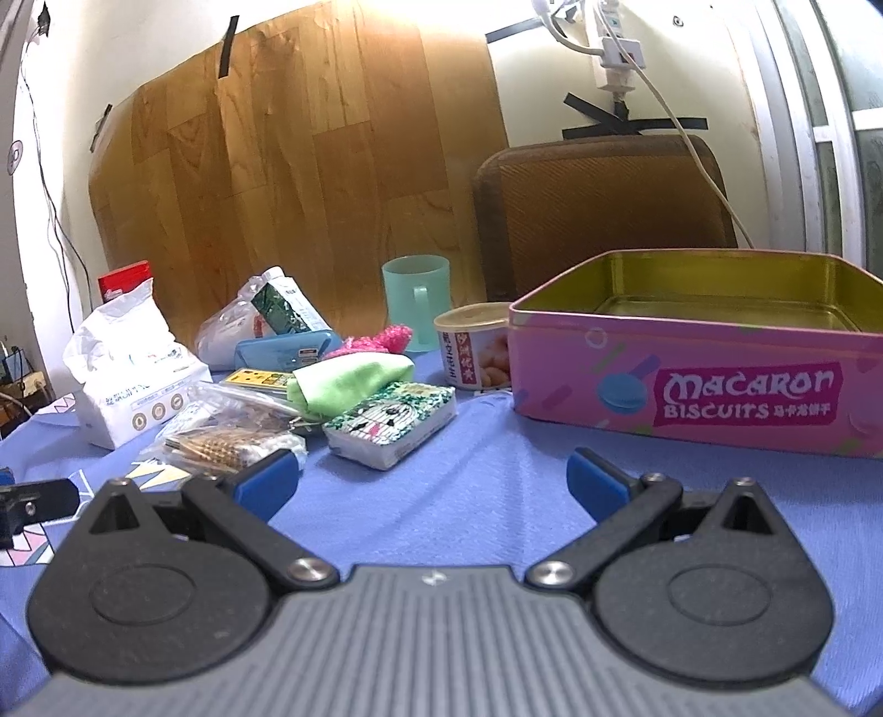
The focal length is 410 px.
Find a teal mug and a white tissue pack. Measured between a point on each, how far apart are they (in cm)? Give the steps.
Teal mug: at (415, 282), depth ≈ 44.7 cm
White tissue pack: at (124, 354), depth ≈ 35.5 cm
Gap in the image plane ≈ 32.3 cm
Depth gap = 44.7 - 35.5 = 9.2 cm
Total distance = sqrt(gap in the image plane^2 + depth gap^2) = sqrt(32.3^2 + 9.2^2) = 33.6 cm
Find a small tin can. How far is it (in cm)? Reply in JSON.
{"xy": [473, 335], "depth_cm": 31.7}
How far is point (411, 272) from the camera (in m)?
0.506
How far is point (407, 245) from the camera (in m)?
0.560
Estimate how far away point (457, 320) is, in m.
0.350
